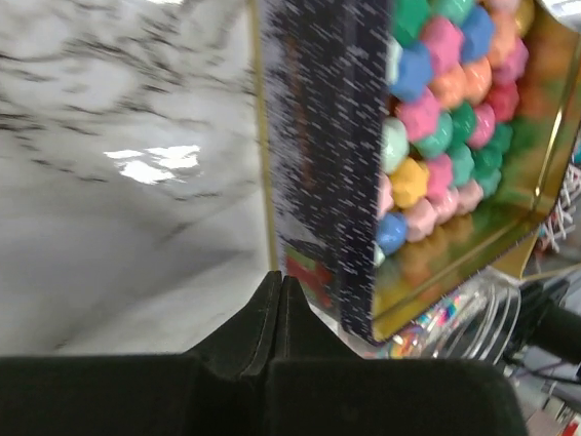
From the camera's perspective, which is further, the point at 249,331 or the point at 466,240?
the point at 466,240

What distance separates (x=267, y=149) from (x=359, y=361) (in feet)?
0.404

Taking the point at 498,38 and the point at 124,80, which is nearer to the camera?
the point at 124,80

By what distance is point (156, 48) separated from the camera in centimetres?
11.8

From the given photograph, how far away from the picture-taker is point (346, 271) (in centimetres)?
13.3

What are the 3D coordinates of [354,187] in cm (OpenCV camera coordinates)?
(1.9, -0.9, 11.7)

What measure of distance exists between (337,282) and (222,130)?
0.066 m

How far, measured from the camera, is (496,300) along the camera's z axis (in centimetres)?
39.5

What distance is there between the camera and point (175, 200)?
0.137 meters

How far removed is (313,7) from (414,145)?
10.3 centimetres

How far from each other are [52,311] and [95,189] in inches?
1.59

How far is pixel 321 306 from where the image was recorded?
6.08 inches

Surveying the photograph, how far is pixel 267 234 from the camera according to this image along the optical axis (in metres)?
0.169

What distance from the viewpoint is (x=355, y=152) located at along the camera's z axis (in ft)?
0.365

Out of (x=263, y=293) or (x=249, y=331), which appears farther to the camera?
(x=263, y=293)

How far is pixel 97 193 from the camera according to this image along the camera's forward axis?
12.0 cm

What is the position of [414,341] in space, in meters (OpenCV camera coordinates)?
(0.070, 0.070, 0.223)

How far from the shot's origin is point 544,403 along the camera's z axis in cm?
74.8

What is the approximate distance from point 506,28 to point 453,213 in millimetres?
99

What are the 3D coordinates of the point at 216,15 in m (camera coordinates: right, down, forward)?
(-0.023, -0.062, 0.125)

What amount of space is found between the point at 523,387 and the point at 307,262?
632 millimetres

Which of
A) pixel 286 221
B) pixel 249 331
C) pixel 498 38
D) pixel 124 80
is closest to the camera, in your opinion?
pixel 249 331

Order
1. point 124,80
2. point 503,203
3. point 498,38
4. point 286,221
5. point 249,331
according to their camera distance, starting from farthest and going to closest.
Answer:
point 503,203
point 498,38
point 286,221
point 124,80
point 249,331
